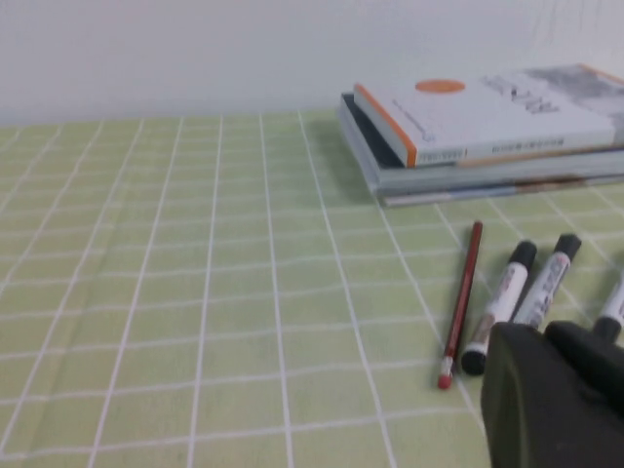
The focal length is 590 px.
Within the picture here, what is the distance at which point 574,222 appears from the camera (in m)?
0.47

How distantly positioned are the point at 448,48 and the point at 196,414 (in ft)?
1.88

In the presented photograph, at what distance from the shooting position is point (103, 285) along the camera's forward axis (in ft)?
1.38

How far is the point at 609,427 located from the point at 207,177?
519 millimetres

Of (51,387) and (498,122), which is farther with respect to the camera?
(498,122)

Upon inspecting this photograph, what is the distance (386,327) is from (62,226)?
29.3 centimetres

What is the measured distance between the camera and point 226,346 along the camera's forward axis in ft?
1.17

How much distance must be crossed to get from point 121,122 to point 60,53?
0.326 ft

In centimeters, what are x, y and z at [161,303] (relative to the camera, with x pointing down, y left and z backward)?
(4.1, 9.7, -39.8)

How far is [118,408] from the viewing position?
0.32 meters

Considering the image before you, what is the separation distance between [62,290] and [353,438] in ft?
0.78

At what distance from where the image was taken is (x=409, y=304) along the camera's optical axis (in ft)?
1.26

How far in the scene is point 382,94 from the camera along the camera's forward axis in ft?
1.95

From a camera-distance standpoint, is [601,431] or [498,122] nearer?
[601,431]

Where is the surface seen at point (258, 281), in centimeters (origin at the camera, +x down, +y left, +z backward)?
(2.8, 3.3, -41.6)

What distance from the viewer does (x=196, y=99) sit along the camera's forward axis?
0.73 m

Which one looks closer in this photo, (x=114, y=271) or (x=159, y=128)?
(x=114, y=271)

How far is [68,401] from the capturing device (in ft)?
1.07

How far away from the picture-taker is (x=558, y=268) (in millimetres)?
390

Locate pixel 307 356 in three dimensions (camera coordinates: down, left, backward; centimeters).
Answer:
(6.7, -0.1, -34.6)

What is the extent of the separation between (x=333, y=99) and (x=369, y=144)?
9.14 inches

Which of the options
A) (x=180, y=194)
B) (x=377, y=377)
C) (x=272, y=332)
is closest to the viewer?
(x=377, y=377)

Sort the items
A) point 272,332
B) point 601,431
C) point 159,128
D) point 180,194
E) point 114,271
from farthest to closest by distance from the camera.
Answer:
point 159,128 > point 180,194 > point 114,271 > point 272,332 > point 601,431
